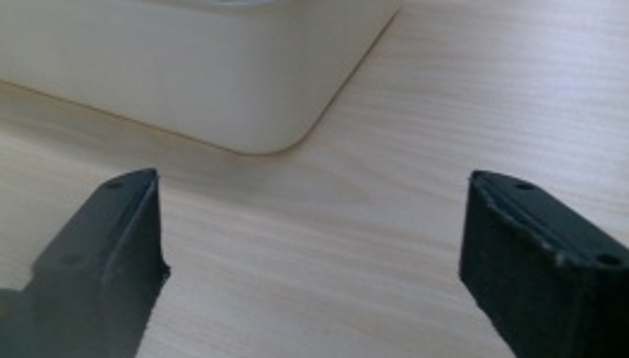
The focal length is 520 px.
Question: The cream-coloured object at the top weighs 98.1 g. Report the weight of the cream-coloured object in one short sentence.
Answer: The cream-coloured object weighs 98.1 g.

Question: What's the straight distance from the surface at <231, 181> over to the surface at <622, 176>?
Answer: 0.161m.

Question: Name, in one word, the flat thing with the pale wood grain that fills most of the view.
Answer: Table

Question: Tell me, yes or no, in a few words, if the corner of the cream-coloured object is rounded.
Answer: Yes, it's rounded.

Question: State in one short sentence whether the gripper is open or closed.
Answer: The gripper is open.

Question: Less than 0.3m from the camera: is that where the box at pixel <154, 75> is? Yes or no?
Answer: Yes.

